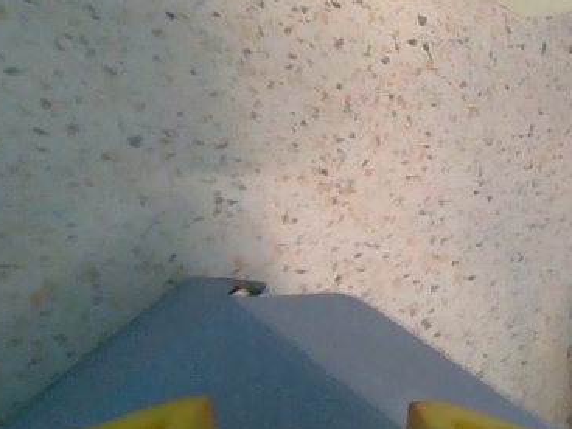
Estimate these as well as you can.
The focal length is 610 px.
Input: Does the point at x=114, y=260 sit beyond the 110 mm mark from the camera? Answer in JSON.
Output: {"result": true}
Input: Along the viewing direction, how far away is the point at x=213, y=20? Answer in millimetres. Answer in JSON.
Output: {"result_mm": 162}
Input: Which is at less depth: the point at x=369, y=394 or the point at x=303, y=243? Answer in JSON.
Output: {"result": "point at x=369, y=394"}
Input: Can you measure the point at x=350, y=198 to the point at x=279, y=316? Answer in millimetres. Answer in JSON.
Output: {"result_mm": 71}
